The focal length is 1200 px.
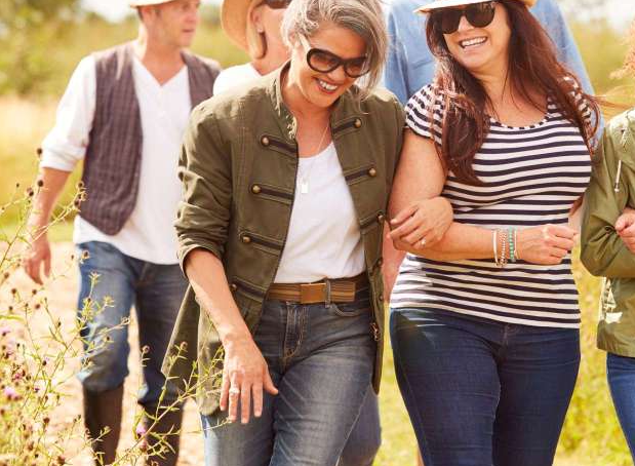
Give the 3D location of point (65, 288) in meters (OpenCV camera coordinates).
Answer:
(-2.41, 0.53, 11.61)

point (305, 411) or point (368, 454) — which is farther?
point (368, 454)

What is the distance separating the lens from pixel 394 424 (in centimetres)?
737

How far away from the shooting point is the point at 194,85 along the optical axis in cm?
533

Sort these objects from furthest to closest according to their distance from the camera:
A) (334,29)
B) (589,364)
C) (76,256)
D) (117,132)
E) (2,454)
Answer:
1. (589,364)
2. (117,132)
3. (76,256)
4. (334,29)
5. (2,454)

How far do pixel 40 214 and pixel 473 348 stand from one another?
5.72 ft

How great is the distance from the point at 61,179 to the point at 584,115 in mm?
2426

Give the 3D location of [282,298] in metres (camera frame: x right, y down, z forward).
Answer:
(-0.10, 0.19, 3.47)

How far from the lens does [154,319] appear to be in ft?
17.3

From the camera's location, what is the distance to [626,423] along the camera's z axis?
3709mm

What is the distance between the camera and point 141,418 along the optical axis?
10.7 feet

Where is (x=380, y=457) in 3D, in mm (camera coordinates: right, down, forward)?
(349, 1246, 6714)

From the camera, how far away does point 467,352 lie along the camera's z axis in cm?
357

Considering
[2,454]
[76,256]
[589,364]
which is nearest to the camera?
[2,454]

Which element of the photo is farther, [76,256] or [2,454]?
[76,256]

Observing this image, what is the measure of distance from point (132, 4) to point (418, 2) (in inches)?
54.9

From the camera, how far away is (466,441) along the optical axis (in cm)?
349

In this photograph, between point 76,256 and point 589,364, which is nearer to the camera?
point 76,256

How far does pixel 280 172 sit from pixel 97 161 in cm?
194

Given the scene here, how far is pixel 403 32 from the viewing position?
4.69m

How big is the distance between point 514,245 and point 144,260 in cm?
212

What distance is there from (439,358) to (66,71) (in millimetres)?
23555

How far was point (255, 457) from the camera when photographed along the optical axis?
3.48 m
